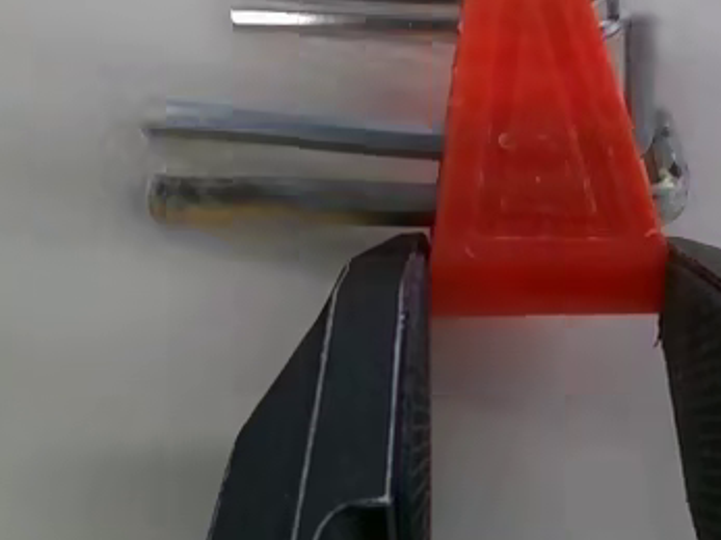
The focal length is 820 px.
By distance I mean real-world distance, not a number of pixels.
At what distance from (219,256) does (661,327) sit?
5.5 cm

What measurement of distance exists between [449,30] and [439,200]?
4.1 centimetres

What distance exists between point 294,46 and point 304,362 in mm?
59

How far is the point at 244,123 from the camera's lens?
0.110 m

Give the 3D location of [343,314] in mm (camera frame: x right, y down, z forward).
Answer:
(-1, 4, 77)

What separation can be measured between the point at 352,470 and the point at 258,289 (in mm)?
48

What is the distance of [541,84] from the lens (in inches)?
3.91

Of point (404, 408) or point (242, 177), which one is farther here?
point (242, 177)

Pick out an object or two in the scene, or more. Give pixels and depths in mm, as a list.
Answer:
- hex key holder (545, 133): 96 mm

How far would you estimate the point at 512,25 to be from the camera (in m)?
0.104

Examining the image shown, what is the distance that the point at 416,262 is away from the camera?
87 millimetres

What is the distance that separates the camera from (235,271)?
10.7 centimetres

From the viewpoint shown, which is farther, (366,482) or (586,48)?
(586,48)

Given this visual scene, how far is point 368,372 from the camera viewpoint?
0.226 ft

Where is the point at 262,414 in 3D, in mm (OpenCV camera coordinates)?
(-8, 12, 68)

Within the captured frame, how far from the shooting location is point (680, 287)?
0.084 metres

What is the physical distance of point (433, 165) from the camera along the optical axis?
117 millimetres

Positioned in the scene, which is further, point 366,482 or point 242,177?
point 242,177
